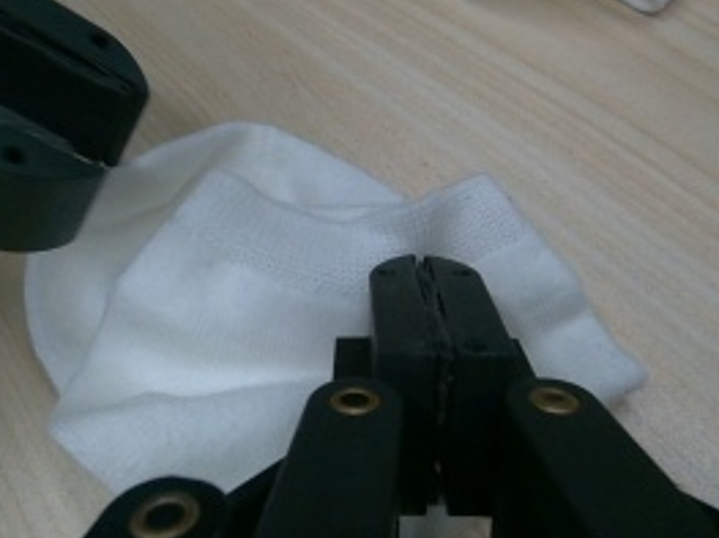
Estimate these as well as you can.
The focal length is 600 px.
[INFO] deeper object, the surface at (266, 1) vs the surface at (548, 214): surface at (266, 1)
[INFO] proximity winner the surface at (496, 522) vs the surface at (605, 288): surface at (496, 522)
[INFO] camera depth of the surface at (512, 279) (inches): 3.7
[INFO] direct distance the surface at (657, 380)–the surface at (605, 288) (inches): 0.8
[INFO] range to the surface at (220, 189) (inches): 3.8
